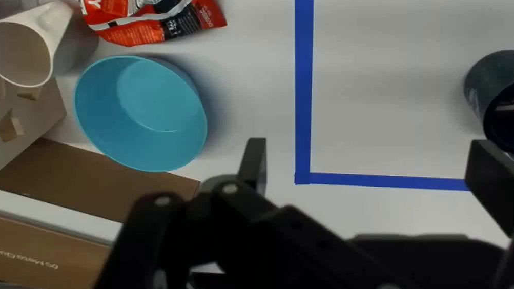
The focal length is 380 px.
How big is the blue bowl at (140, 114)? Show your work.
True size ≈ 17.7 cm
Edge pixels: (74, 104), (207, 123)
Apparent size = √((207 − 74)² + (123 − 104)²) = 134 px
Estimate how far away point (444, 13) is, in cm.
45.9
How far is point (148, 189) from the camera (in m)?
0.562
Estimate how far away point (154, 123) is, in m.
0.569
